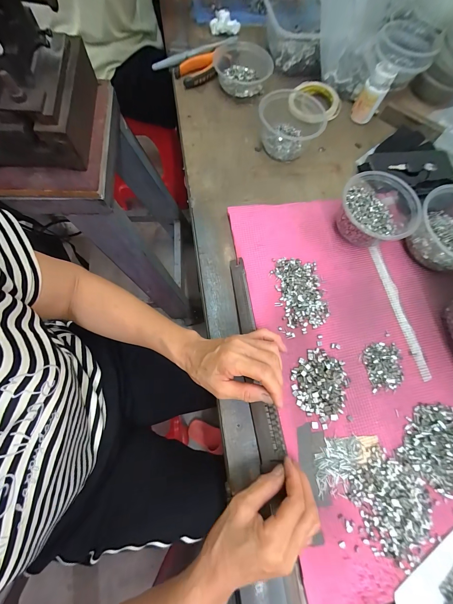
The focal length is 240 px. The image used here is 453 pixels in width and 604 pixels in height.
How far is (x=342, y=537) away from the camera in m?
0.28

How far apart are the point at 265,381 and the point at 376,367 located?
0.605 ft

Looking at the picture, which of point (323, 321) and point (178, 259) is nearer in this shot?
point (323, 321)

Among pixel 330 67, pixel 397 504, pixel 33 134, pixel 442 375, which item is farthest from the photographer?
pixel 330 67

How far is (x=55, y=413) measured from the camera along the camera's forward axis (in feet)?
0.81

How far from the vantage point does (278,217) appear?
400 millimetres

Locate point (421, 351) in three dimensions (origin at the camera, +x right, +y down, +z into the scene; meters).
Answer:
(0.286, 0.073, 0.358)

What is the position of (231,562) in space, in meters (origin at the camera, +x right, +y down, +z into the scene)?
(0.005, 0.237, 0.222)

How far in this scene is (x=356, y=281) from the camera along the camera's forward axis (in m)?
0.39

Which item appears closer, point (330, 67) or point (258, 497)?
point (258, 497)

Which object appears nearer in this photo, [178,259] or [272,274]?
[272,274]

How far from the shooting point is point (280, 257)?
38.3 cm

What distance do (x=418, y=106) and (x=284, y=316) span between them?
23.56 inches

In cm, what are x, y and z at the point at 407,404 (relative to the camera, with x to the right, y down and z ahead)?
(24.6, 13.9, 33.1)

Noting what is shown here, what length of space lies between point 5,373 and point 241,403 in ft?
0.82

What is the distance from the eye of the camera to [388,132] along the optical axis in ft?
1.60

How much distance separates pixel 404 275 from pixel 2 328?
1.723 feet

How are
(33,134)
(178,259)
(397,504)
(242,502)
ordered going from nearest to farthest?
(242,502), (397,504), (33,134), (178,259)

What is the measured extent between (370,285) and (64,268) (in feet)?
1.47

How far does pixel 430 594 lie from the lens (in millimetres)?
270

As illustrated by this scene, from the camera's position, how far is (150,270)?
28.25 inches

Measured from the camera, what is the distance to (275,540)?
0.22 metres

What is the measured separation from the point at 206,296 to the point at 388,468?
0.32m
